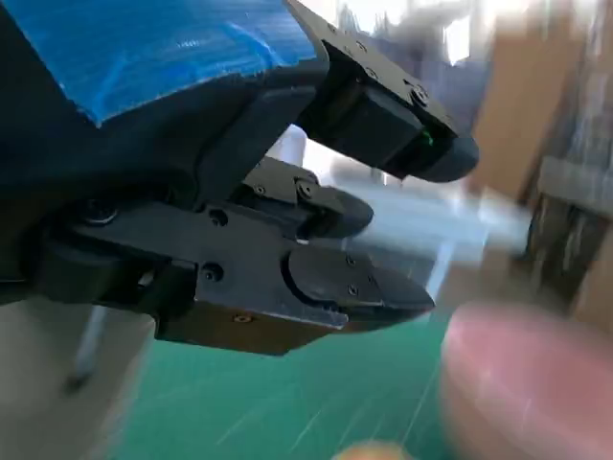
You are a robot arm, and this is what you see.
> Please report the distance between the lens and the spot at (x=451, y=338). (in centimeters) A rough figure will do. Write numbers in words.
Thirty-one centimetres
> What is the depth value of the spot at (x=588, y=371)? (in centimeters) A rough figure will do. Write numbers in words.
Thirty-five centimetres
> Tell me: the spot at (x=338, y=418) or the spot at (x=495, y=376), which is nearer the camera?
The spot at (x=338, y=418)
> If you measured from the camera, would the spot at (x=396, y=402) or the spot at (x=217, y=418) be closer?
The spot at (x=217, y=418)
